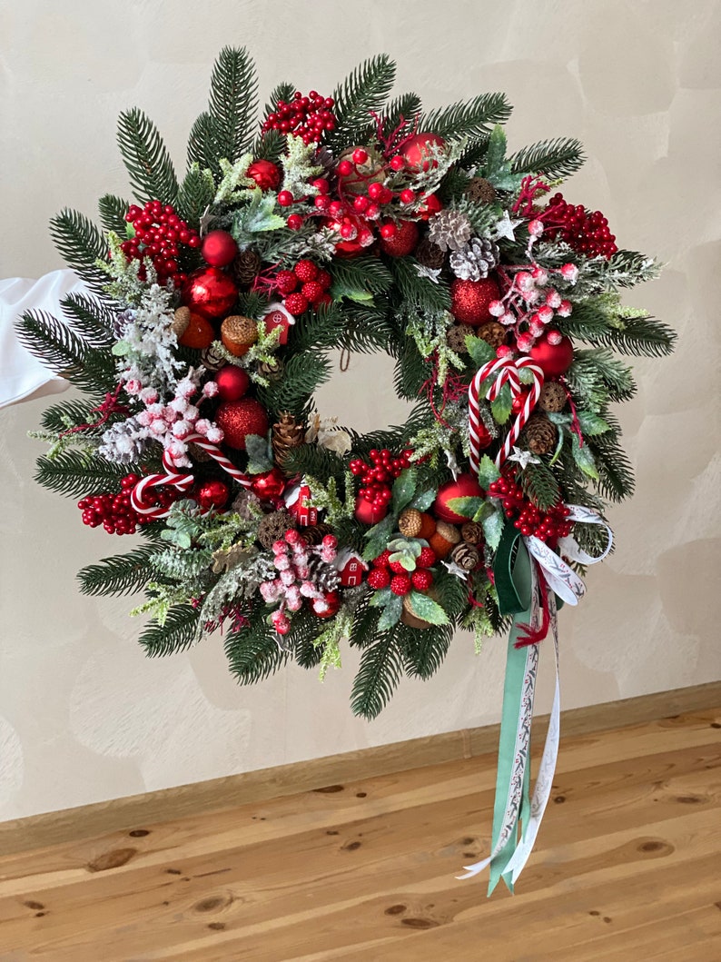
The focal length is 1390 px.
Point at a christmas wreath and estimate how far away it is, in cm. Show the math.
Position in the image: (261, 360)
Edge pixels: (226, 54), (508, 874)
Size in the image = √((508 − 226)² + (874 − 54)²) = 867 px
True size ≈ 70.0 cm
Distance from the camera = focal length × true size ÷ size in the image = 1390 × 70.0 ÷ 867 = 112.2 cm
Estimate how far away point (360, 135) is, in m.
1.134
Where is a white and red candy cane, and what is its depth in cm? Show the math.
Position in the image: (181, 478)
Edge pixels: (130, 501), (225, 457)
Size in the image = √((225 − 130)² + (501 − 457)²) = 105 px
True size ≈ 8.4 cm
Distance from the camera = focal length × true size ÷ size in the image = 1390 × 8.4 ÷ 105 = 111.2 cm
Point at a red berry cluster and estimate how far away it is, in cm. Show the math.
Position in the image: (530, 511)
Edge pixels: (489, 485), (567, 535)
Size in the image = √((567 − 489)² + (535 − 485)²) = 93 px
True size ≈ 7.4 cm
Distance from the camera = focal length × true size ÷ size in the image = 1390 × 7.4 ÷ 93 = 110.6 cm
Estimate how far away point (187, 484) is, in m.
1.120
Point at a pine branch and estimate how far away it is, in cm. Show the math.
Position in the image: (232, 102)
Edge pixels: (231, 160), (234, 48)
Size in the image = √((234 − 231)² + (160 − 48)²) = 112 px
True size ≈ 9.0 cm
Distance from the camera = focal length × true size ÷ size in the image = 1390 × 9.0 ÷ 112 = 111.7 cm
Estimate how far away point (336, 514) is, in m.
1.127
